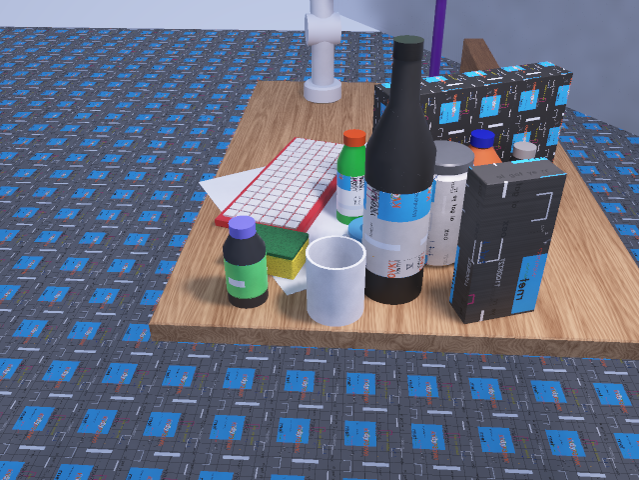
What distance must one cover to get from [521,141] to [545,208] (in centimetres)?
26.5

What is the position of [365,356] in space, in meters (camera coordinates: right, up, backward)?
(0.145, -0.363, -1.902)

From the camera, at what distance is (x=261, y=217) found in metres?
0.864

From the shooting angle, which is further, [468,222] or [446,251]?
[446,251]

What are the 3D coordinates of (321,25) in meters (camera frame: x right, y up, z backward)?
(0.005, 0.421, -1.197)

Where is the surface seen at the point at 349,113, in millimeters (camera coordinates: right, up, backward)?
(62, 256, -1233)

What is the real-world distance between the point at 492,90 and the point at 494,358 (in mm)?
1264

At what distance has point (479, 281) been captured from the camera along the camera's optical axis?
665mm

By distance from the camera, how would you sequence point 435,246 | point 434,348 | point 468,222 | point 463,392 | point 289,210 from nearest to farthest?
point 468,222, point 434,348, point 435,246, point 289,210, point 463,392

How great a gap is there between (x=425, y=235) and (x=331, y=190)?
0.273 meters

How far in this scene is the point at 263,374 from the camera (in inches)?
72.49

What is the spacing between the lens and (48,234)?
98.55 inches

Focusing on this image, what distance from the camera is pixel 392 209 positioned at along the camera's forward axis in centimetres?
65.5

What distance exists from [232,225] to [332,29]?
669 millimetres

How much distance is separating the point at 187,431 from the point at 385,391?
572mm

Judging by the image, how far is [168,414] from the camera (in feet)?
5.631

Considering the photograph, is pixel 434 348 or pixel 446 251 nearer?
pixel 434 348

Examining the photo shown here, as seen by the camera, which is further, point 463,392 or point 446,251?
point 463,392

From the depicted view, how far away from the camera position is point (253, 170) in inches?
40.25

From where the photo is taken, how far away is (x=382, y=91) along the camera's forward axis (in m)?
0.781

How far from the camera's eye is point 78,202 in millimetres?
2722

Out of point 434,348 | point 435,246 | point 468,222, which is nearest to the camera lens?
point 468,222

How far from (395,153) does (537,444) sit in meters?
1.284
